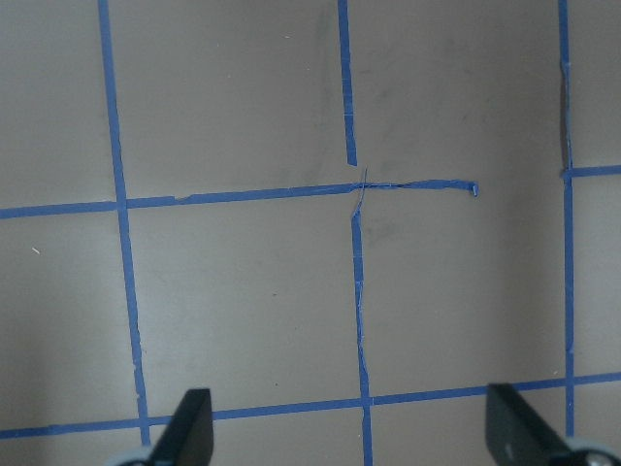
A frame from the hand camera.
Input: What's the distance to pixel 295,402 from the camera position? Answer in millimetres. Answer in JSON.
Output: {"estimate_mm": 506}
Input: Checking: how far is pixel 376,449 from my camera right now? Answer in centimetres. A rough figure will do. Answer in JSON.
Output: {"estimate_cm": 52}
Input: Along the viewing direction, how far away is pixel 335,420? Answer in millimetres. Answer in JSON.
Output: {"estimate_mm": 511}
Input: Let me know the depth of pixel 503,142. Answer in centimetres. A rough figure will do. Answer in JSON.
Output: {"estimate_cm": 49}
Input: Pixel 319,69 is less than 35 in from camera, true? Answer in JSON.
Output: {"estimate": true}
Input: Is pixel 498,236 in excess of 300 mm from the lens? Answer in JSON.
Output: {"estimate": true}
